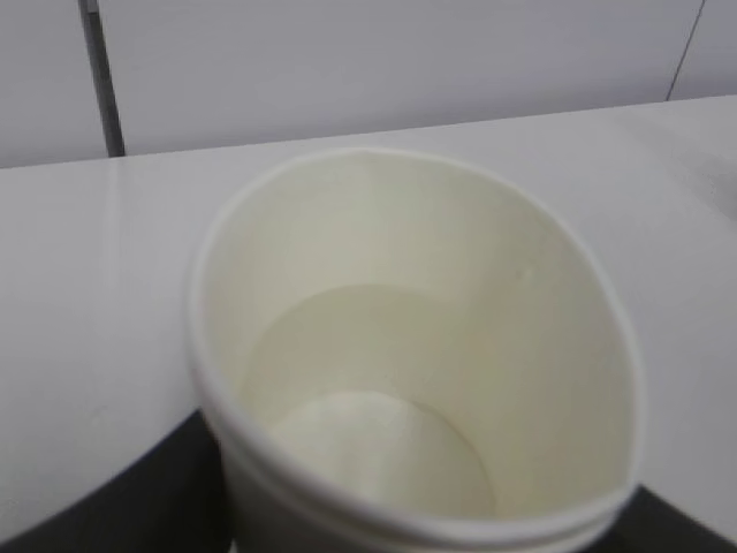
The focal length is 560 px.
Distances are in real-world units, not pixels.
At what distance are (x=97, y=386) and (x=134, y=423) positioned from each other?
1.9 cm

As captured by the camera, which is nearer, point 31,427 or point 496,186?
point 31,427

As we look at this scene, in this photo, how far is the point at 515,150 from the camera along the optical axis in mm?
329

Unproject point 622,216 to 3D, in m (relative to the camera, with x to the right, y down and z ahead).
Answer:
(0.122, -0.020, 0.275)

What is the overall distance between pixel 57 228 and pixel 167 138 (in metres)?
0.088

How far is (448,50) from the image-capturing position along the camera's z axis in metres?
0.337

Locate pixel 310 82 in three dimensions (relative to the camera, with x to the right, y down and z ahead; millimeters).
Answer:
(-32, -97, 313)

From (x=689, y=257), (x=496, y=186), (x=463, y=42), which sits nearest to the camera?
(x=689, y=257)

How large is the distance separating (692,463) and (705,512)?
15 mm

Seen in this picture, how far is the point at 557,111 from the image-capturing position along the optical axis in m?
0.400

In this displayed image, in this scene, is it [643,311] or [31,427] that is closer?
[31,427]

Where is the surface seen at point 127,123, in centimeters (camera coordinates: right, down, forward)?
(-12.1, -6.7, 28.6)

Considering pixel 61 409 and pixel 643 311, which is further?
pixel 643 311

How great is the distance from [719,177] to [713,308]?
131mm

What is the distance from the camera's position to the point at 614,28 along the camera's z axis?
0.376 m

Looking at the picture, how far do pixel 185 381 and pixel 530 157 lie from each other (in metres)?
0.230

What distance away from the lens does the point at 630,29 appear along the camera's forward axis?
1.253 feet

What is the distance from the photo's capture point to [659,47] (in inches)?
15.78

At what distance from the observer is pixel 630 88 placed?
0.413m

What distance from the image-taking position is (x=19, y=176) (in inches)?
10.32

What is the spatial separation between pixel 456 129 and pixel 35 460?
27.7 cm

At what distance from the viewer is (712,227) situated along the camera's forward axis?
27.2 centimetres

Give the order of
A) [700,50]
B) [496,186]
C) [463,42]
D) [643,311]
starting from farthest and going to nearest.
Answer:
[700,50], [463,42], [496,186], [643,311]
